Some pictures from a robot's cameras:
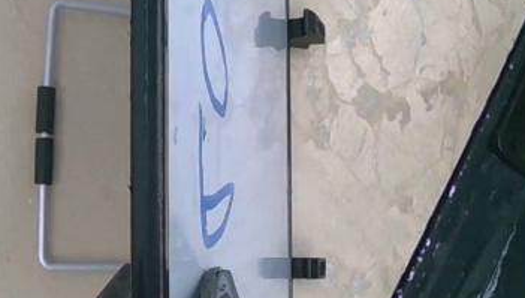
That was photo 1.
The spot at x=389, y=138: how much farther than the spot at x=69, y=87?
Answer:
96 mm
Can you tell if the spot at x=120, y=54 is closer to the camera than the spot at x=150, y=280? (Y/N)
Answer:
N
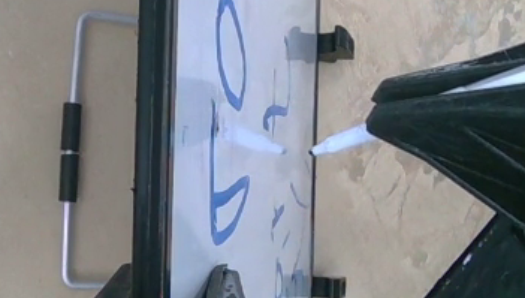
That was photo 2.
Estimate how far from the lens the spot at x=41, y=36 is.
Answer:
345 mm
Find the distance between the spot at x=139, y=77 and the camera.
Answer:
108 mm
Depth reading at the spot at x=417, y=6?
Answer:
466 mm
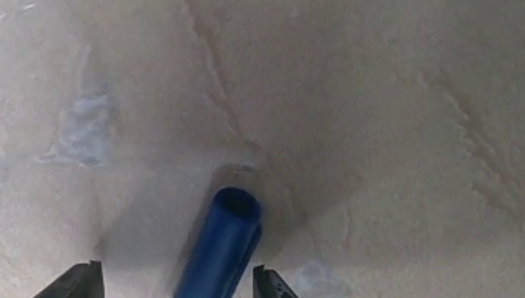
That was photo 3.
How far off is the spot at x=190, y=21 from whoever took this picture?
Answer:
117 mm
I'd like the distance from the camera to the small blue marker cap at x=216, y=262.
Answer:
145 mm
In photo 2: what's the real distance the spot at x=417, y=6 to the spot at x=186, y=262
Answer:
389 mm
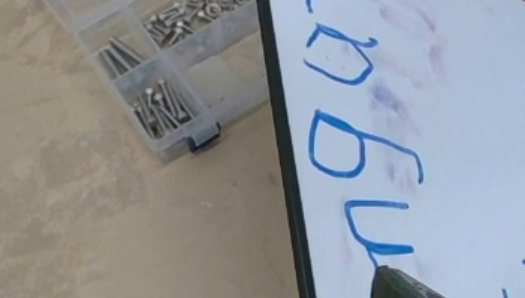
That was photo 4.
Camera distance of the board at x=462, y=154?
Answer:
368 mm
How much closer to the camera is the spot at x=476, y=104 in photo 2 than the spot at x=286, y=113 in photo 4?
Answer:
62 mm
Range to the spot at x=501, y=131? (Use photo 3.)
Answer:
138 mm
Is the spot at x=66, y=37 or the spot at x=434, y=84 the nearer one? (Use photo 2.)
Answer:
The spot at x=434, y=84
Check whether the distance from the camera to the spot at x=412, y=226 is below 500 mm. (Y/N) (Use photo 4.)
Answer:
Y
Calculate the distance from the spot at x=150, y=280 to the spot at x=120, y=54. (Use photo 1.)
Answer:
291 mm
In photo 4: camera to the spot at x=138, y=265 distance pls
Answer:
459 mm
